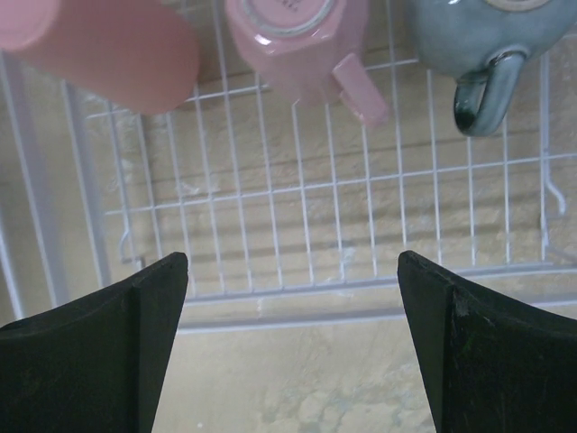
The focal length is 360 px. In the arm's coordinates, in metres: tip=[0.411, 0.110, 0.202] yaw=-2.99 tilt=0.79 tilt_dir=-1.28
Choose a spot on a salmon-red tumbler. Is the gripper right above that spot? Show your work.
Salmon-red tumbler: pixel (100, 46)
Going straight down, the gripper lands at: (321, 215)
Offset right in the picture ≈ -0.112 m
Offset up in the picture ≈ 0.107 m
Picture right, in the arm's axes = (cos(yaw), sin(yaw)) = (cos(-2.99), sin(-2.99)) = (-0.989, -0.151)
Picture up, in the arm's axes = (-sin(yaw), cos(yaw)) = (0.151, -0.989)
Move = offset right × picture right + offset up × picture up = -0.112 × (-0.989, -0.151) + 0.107 × (0.151, -0.989) = (0.127, -0.089) m
Goal = tip + move = (0.411, 0.110) + (0.127, -0.089) = (0.538, 0.021) m
Length of the move = √(0.127² + (-0.089)²) = 0.155 m
Lined up (within 0.02 m)? 0.155 ≥ 0.02, so no
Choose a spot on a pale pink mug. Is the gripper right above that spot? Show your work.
Pale pink mug: pixel (293, 31)
Going straight down, the gripper lands at: (321, 215)
Offset right in the picture ≈ -0.004 m
Offset up in the picture ≈ 0.103 m
Picture right, in the arm's axes = (cos(yaw), sin(yaw)) = (cos(-2.99), sin(-2.99)) = (-0.989, -0.151)
Picture up, in the arm's axes = (-sin(yaw), cos(yaw)) = (0.151, -0.989)
Move = offset right × picture right + offset up × picture up = -0.004 × (-0.989, -0.151) + 0.103 × (0.151, -0.989) = (0.020, -0.101) m
Goal = tip + move = (0.411, 0.110) + (0.020, -0.101) = (0.431, 0.009) m
Length of the move = √(0.020² + (-0.101)²) = 0.103 m
Lined up (within 0.02 m)? 0.103 ≥ 0.02, so no
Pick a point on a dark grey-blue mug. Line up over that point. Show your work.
Dark grey-blue mug: pixel (482, 37)
Going straight down, the gripper lands at: (321, 215)
Offset right in the picture ≈ 0.093 m
Offset up in the picture ≈ 0.106 m
Picture right, in the arm's axes = (cos(yaw), sin(yaw)) = (cos(-2.99), sin(-2.99)) = (-0.989, -0.151)
Picture up, in the arm's axes = (-sin(yaw), cos(yaw)) = (0.151, -0.989)
Move = offset right × picture right + offset up × picture up = 0.093 × (-0.989, -0.151) + 0.106 × (0.151, -0.989) = (-0.076, -0.119) m
Goal = tip + move = (0.411, 0.110) + (-0.076, -0.119) = (0.335, -0.009) m
Length of the move = √((-0.076)² + (-0.119)²) = 0.141 m
Lined up already (within 0.02 m)? 0.141 ≥ 0.02, so no
